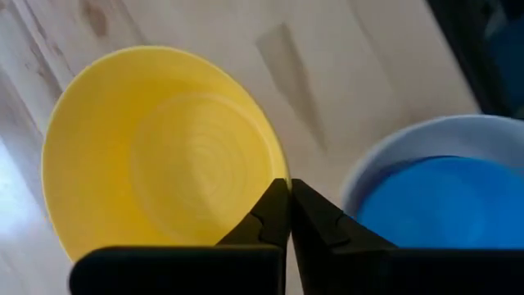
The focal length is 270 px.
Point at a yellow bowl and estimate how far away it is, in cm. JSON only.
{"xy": [162, 158], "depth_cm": 14.9}
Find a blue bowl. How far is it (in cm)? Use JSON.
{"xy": [444, 201], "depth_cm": 22.1}
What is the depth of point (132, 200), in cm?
14.8
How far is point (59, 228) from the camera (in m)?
0.123
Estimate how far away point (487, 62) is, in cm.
21.4
